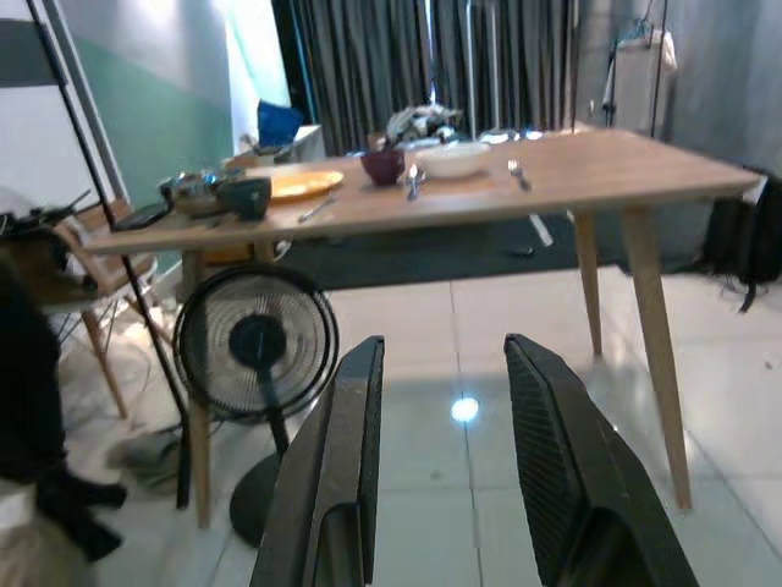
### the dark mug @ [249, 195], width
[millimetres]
about 87mm

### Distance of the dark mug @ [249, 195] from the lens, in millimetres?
about 836mm

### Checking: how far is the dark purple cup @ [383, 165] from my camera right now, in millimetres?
about 925mm

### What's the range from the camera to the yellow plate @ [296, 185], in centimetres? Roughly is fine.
about 99cm

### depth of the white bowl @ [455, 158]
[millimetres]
about 901mm

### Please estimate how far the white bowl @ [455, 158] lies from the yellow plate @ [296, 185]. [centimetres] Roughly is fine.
about 32cm

